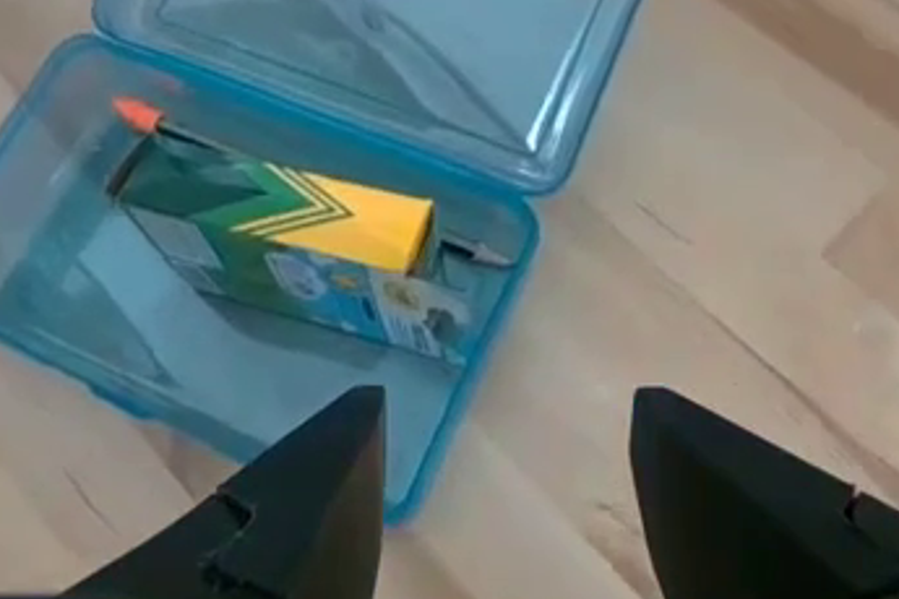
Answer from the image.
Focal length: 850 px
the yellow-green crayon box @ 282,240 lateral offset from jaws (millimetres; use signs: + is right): -58
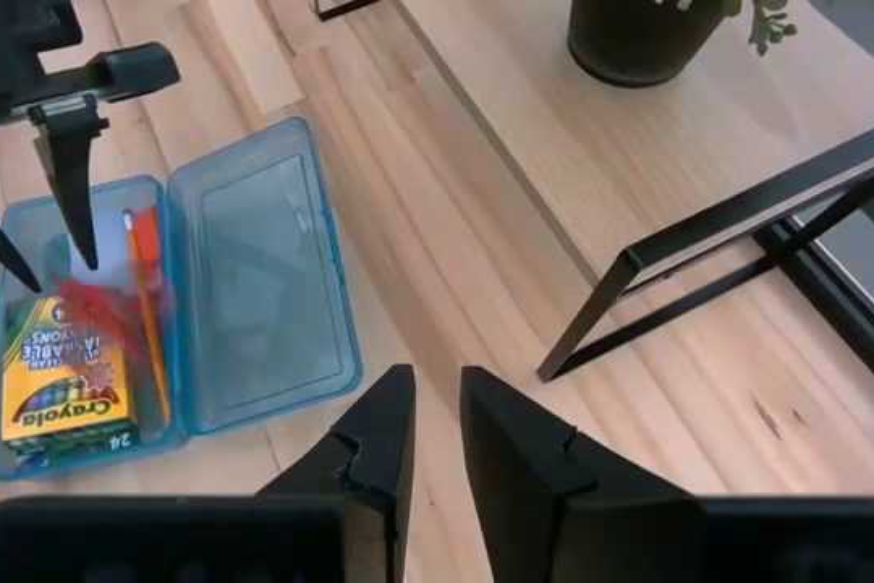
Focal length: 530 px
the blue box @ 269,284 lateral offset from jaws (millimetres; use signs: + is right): -107
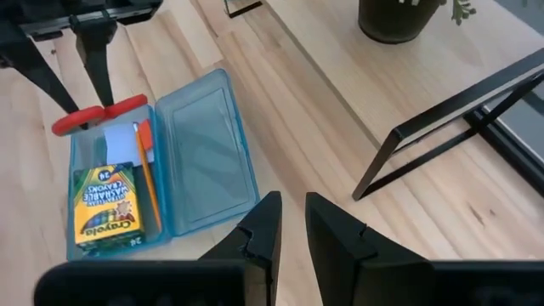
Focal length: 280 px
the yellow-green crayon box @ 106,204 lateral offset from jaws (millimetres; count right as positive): -221
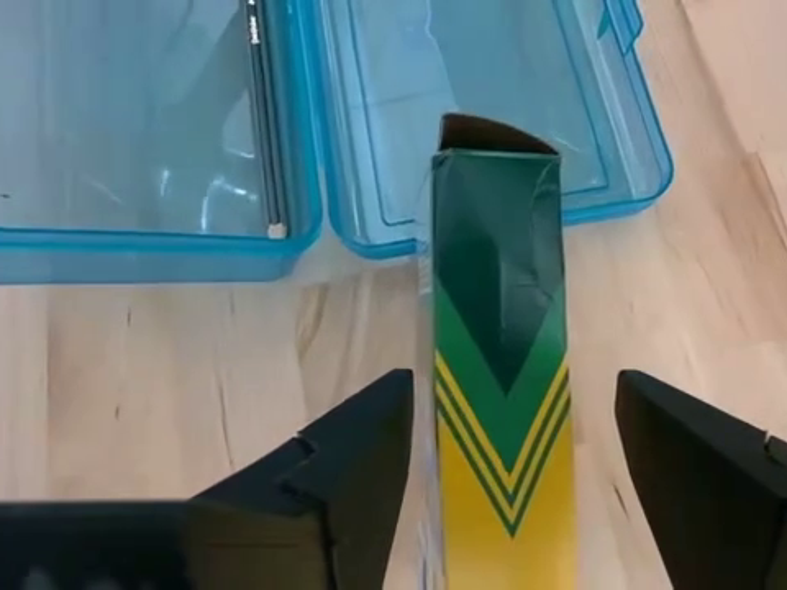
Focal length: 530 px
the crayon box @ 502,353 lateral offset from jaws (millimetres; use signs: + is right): -5
